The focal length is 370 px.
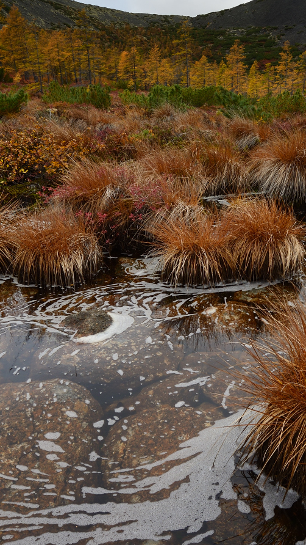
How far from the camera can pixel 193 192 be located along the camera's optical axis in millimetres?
6560

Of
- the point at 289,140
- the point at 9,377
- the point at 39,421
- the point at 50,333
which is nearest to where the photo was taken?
the point at 39,421

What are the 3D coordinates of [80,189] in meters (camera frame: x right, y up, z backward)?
(-1.31, 1.50, -6.51)

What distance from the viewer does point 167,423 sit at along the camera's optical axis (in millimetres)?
2748

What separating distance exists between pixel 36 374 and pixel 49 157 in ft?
19.5

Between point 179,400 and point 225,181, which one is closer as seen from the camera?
point 179,400

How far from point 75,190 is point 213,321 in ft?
12.1

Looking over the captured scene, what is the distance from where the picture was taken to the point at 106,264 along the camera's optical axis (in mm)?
5899

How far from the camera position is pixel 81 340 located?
3817mm

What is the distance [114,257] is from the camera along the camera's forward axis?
620 cm

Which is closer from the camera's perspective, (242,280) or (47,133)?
(242,280)

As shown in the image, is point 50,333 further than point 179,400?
Yes

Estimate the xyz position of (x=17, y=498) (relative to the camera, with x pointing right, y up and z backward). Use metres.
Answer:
(-0.80, -1.34, -2.13)

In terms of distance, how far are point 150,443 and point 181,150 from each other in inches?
327

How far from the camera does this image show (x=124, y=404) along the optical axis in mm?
2954

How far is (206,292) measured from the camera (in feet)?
16.2

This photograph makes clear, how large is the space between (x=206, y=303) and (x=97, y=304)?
4.43 ft

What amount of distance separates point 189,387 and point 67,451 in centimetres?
112

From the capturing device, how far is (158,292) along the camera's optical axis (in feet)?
16.2

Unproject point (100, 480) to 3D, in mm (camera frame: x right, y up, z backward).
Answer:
(-337, -1312, -2309)

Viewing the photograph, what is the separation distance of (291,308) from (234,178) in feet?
17.2

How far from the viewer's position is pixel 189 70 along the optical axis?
53140 millimetres

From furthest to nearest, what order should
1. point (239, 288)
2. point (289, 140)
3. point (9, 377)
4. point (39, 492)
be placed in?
point (289, 140) → point (239, 288) → point (9, 377) → point (39, 492)
